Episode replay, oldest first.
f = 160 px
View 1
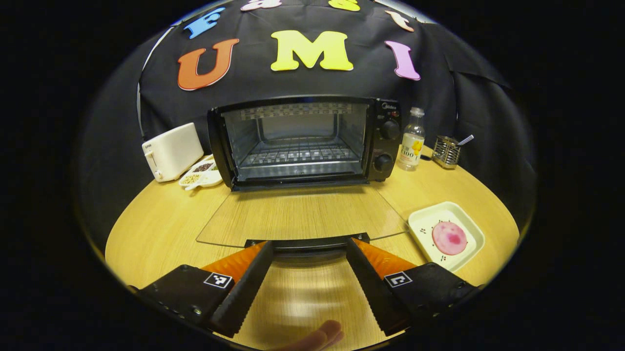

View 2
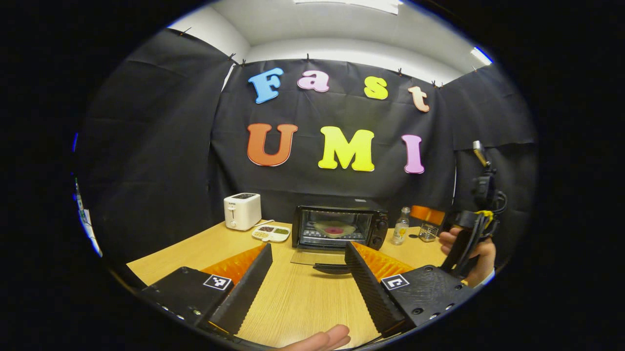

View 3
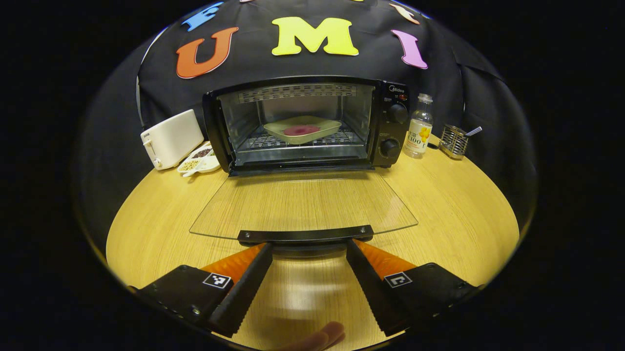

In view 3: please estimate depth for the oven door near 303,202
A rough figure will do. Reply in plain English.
The camera is 0.23 meters from the oven door near 303,202.
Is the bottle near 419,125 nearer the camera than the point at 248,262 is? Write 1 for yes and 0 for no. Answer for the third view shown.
0
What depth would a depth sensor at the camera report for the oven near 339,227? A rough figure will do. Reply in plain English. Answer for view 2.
0.62 meters, roughly.
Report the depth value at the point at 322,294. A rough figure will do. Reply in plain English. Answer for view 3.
About 0.12 meters from the camera.
